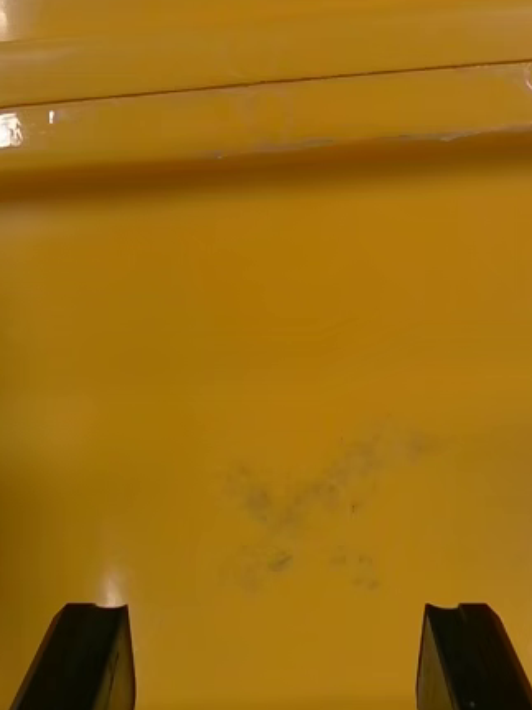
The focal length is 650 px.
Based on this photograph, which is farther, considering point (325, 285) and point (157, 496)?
point (157, 496)

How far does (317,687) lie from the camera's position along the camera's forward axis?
0.284 m

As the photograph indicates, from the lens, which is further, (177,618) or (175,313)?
(177,618)

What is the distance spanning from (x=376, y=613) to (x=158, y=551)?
0.092 meters

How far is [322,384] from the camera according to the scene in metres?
0.243

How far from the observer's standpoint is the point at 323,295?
23.3cm

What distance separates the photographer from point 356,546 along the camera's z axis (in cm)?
26.3

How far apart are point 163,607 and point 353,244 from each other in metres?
0.167

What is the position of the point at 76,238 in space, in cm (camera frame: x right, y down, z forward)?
(-6.7, -4.2, 23.1)

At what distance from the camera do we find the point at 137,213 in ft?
0.745

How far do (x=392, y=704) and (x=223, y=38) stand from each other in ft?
0.883

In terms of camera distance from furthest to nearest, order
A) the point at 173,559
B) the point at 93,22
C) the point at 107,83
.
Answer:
1. the point at 173,559
2. the point at 93,22
3. the point at 107,83

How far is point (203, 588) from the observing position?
0.272 meters

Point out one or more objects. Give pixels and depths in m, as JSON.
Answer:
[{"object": "bare bin floor", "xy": [308, 358], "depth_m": 0.241}]

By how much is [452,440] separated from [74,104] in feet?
0.577

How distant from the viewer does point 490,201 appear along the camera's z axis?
22.1cm

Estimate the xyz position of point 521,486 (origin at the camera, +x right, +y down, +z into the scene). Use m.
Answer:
(0.099, 0.051, 0.253)

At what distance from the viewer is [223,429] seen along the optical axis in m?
0.250
